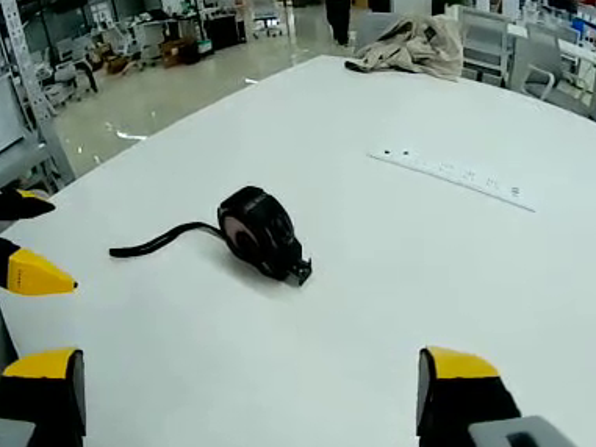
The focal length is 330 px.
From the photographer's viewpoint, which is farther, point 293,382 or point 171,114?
point 171,114

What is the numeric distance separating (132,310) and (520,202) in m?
0.555

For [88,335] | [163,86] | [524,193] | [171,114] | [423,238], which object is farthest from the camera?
[163,86]

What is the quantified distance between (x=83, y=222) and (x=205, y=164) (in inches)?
9.19

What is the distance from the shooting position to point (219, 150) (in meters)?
0.589

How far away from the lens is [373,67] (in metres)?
0.922

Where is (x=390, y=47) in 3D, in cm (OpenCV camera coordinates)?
(34.0, -59.9, 100.6)

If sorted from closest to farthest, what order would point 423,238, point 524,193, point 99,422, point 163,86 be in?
point 99,422 < point 423,238 < point 524,193 < point 163,86

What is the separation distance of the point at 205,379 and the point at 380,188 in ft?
1.136

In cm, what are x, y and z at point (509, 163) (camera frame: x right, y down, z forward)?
(39.4, -10.0, 51.4)

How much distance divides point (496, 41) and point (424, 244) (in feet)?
9.507

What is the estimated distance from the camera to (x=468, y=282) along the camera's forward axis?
33.9 centimetres

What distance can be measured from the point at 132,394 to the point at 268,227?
8.39 inches

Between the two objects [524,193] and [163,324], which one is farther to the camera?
[524,193]

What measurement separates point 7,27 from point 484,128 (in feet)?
4.168

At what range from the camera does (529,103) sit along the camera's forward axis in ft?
2.425

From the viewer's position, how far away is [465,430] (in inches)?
2.55

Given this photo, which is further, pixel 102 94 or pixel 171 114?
pixel 102 94

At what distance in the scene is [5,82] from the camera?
719mm

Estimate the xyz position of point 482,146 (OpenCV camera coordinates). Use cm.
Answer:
(36.4, -14.0, 56.1)

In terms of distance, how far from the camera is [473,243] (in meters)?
0.382

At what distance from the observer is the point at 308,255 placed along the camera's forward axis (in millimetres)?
384

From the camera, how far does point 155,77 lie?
3.829 meters
